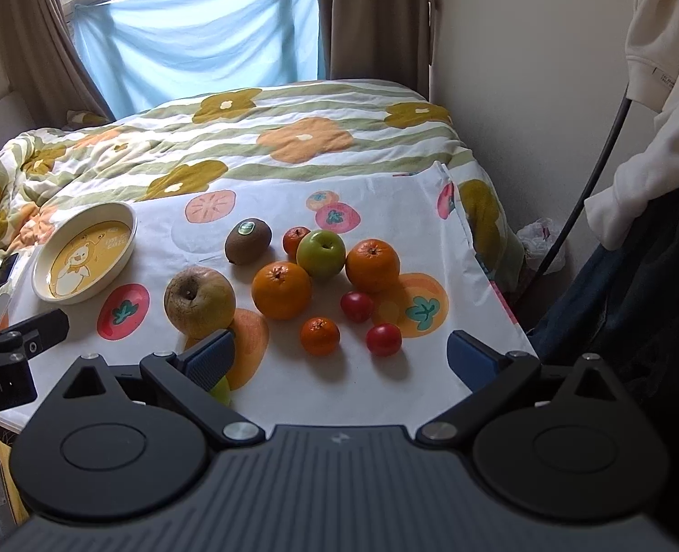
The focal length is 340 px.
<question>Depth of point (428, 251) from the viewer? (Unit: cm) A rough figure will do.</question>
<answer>About 40 cm.</answer>
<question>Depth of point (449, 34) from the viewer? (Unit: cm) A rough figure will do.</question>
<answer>About 104 cm.</answer>
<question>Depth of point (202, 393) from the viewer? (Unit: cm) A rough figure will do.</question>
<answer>About 7 cm.</answer>
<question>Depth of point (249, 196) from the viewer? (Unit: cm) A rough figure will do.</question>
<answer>About 48 cm.</answer>
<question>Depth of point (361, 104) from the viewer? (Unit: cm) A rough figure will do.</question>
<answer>About 108 cm.</answer>
